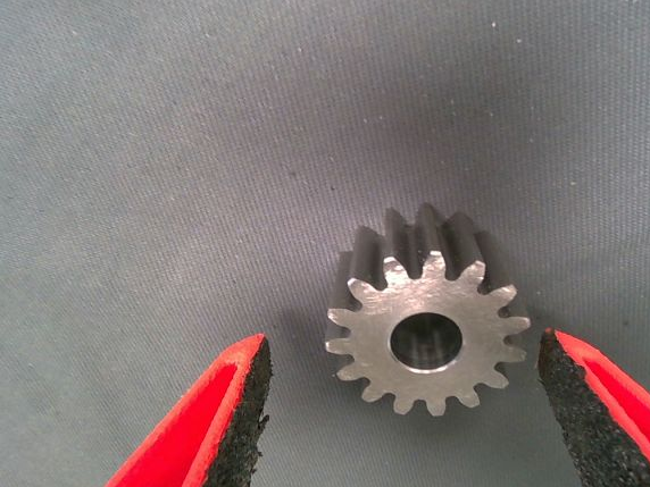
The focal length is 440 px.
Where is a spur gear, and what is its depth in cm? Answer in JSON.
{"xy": [417, 330], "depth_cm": 10.3}
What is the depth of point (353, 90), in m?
0.092
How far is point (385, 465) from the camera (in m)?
0.142
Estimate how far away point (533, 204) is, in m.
0.102
